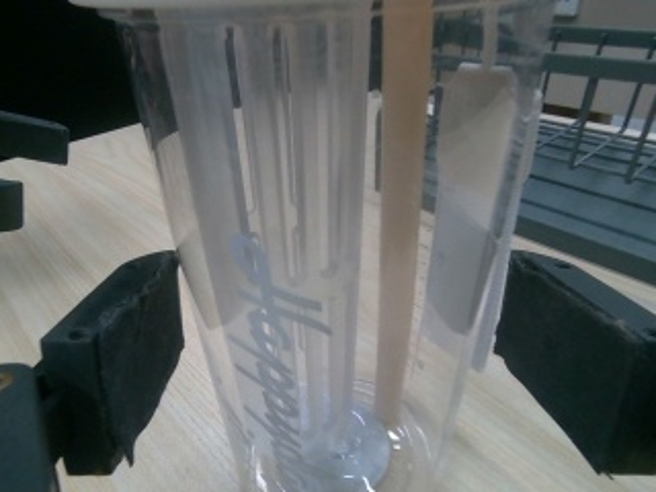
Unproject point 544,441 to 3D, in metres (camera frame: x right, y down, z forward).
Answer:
(0.078, 0.071, 0.166)

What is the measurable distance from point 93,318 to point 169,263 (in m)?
0.02

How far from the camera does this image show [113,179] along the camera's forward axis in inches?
14.49

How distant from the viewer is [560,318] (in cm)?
8.2

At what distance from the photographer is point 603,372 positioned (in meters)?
0.07

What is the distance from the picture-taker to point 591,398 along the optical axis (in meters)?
0.07

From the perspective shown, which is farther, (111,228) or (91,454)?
(111,228)

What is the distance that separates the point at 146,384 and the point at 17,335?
18.7cm

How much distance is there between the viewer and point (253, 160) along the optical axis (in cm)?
7.9

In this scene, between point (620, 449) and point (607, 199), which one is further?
point (607, 199)

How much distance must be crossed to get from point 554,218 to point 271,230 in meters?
0.23

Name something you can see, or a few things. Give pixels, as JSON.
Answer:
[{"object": "tumbler", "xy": [326, 236]}, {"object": "beige straw", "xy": [402, 193]}]

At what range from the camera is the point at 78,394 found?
63mm

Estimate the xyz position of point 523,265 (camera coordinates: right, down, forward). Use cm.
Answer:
(3.9, 0.4, 9.3)

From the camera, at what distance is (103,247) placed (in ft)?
0.92

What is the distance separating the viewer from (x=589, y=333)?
2.97 inches

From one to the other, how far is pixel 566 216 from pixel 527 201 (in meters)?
0.02

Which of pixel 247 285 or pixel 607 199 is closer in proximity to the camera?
pixel 247 285
